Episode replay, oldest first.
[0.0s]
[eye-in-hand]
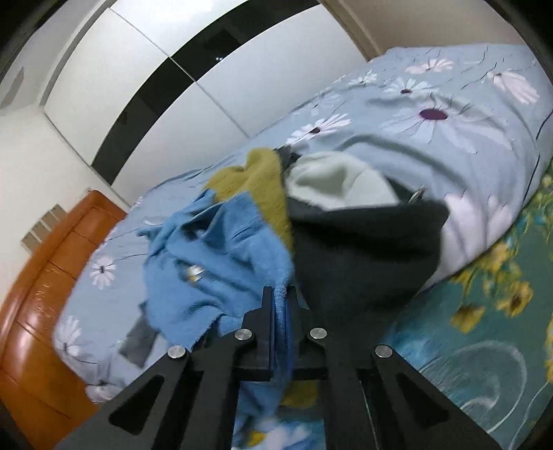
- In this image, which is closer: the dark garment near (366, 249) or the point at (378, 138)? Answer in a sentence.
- The dark garment near (366, 249) sits closer.
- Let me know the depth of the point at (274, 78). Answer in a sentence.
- Its depth is about 1016 millimetres.
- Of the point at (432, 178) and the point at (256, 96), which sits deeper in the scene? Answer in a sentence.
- The point at (256, 96) is farther.
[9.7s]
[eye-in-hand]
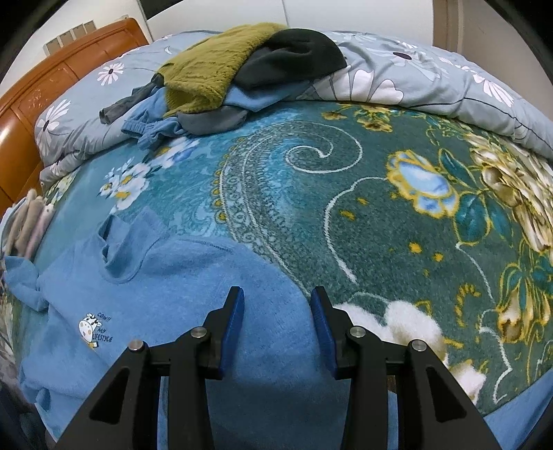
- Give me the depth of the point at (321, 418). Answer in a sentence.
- That's 81 millimetres.
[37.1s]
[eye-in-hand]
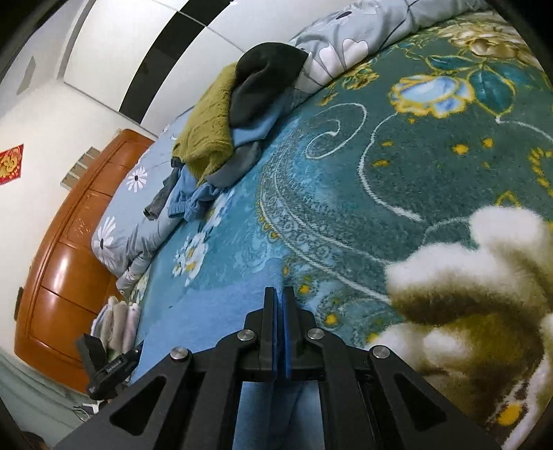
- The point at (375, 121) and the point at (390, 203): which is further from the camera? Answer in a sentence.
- It's the point at (375, 121).
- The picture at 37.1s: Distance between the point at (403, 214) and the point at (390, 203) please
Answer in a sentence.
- My estimate is 12 millimetres.
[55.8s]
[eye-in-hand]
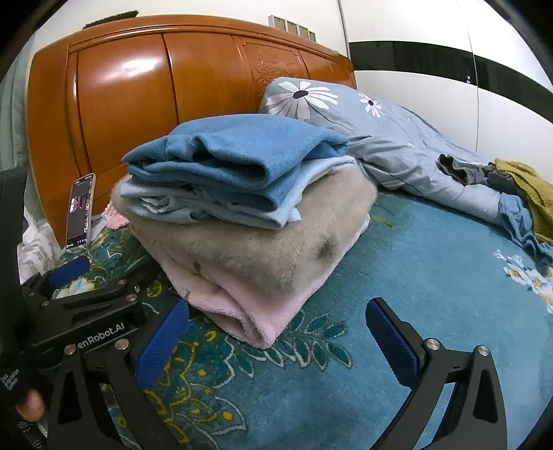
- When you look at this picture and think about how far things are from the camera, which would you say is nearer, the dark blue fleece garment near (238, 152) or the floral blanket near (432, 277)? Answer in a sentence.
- That would be the dark blue fleece garment.
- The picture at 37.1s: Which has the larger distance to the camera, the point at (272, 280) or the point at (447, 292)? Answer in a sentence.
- The point at (272, 280) lies farther out.
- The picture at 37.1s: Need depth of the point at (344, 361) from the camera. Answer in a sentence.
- That's 62 millimetres.
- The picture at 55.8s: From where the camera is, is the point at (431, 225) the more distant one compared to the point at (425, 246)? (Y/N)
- Y
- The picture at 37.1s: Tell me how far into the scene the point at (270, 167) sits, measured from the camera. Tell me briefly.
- Depth: 240 millimetres.
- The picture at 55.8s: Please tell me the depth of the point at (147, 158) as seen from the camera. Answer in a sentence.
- I'd say 167 millimetres.
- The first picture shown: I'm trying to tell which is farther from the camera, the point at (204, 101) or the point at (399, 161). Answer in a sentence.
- The point at (204, 101) lies farther out.
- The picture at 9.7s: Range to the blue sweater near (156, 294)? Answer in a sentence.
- It's about 142 millimetres away.
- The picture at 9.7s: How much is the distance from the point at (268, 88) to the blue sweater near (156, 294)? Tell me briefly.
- Around 267 millimetres.
